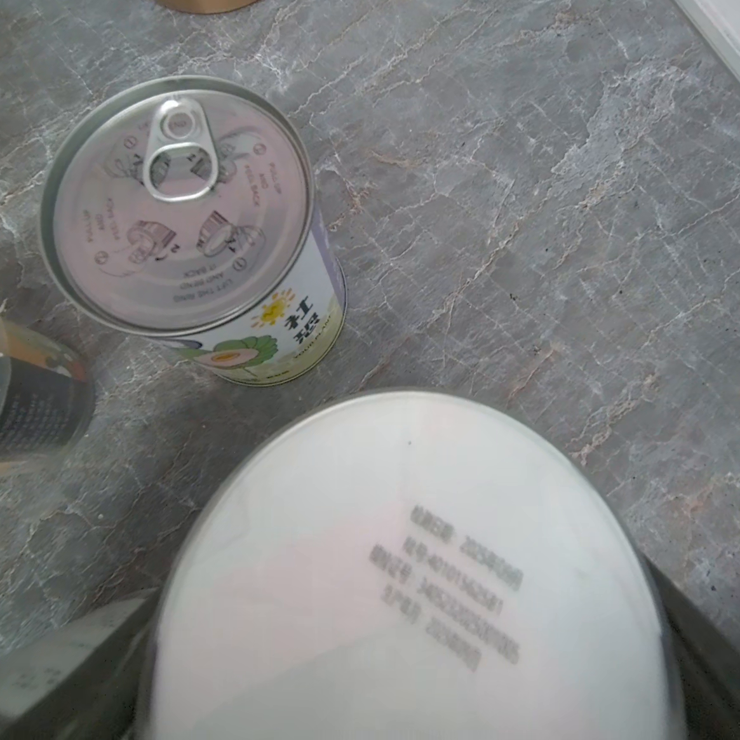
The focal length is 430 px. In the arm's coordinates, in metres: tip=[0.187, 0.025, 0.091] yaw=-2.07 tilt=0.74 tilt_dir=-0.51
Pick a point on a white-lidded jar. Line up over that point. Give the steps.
White-lidded jar: at (388, 546)
Where the gripper would land: (409, 590)
Error right in the picture ≈ -0.004 m
Error up in the picture ≈ 0.013 m
Picture right, in the arm's axes = (cos(yaw), sin(yaw)) = (cos(-2.07), sin(-2.07)) = (-0.479, -0.878)
Picture up, in the arm's axes = (-sin(yaw), cos(yaw)) = (0.878, -0.479)
Move = error right × picture right + error up × picture up = -0.004 × (-0.479, -0.878) + 0.013 × (0.878, -0.479) = (0.013, -0.003) m
Target = tip + move = (0.187, 0.025) + (0.013, -0.003) = (0.200, 0.022) m
Length of the move = √(0.013² + (-0.003)²) = 0.013 m
Already lined up (within 0.02 m)? 0.013 < 0.02, so yes
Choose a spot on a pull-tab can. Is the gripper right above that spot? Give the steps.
Pull-tab can: at (175, 210)
Where the gripper would land: (409, 590)
Error right in the picture ≈ -0.068 m
Error up in the picture ≈ 0.091 m
Picture right, in the arm's axes = (cos(yaw), sin(yaw)) = (cos(-2.07), sin(-2.07)) = (-0.479, -0.878)
Picture up, in the arm's axes = (-sin(yaw), cos(yaw)) = (0.878, -0.479)
Move = error right × picture right + error up × picture up = -0.068 × (-0.479, -0.878) + 0.091 × (0.878, -0.479) = (0.112, 0.016) m
Target = tip + move = (0.187, 0.025) + (0.112, 0.016) = (0.299, 0.041) m
Length of the move = √(0.112² + 0.016²) = 0.113 m
Lined up (within 0.02 m)? 0.113 ≥ 0.02, so no
